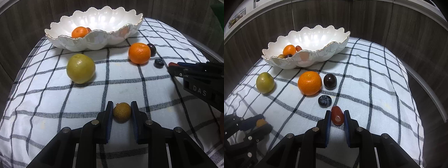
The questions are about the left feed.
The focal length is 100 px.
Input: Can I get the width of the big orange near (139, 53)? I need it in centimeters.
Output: 4.3
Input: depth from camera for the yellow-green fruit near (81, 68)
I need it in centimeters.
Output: 12.9
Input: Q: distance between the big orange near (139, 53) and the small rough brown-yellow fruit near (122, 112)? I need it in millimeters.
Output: 109
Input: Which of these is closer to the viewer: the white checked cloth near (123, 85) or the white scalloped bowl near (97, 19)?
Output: white checked cloth
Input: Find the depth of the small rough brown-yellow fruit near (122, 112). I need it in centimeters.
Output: 10.4
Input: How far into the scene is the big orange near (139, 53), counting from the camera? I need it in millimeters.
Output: 168
